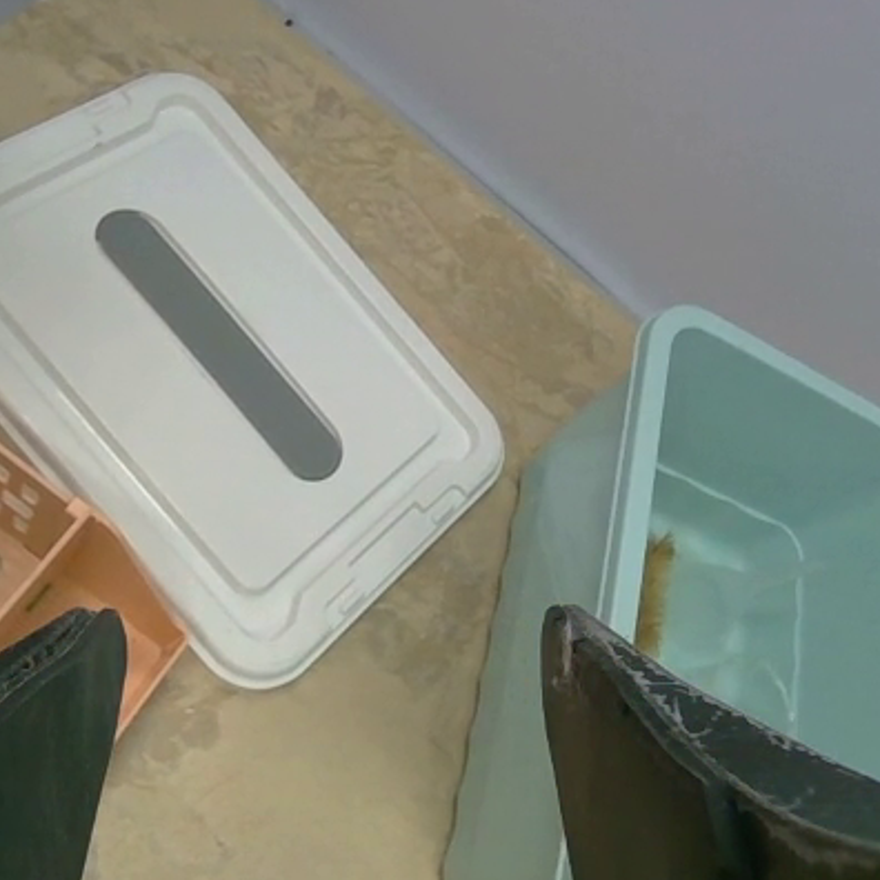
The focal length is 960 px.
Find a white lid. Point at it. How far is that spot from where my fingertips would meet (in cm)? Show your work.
Where the fingertips would meet: pixel (328, 630), depth: about 14.8 cm
White lid: pixel (270, 432), depth: about 47.2 cm
Forward = object depth - fingertip depth = 47.2 - 14.8 = 32.4 cm
Right of the fingertips: about -4.6 cm
Down from the fingertips: about -4.3 cm
Distance = sqrt(forward^2 + right^2 + down^2) = sqrt(32.4^2 + (-4.6)^2 + (-4.3)^2) = 33.0 cm
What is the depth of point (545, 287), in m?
0.606
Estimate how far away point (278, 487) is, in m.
0.465
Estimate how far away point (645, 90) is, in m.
0.535
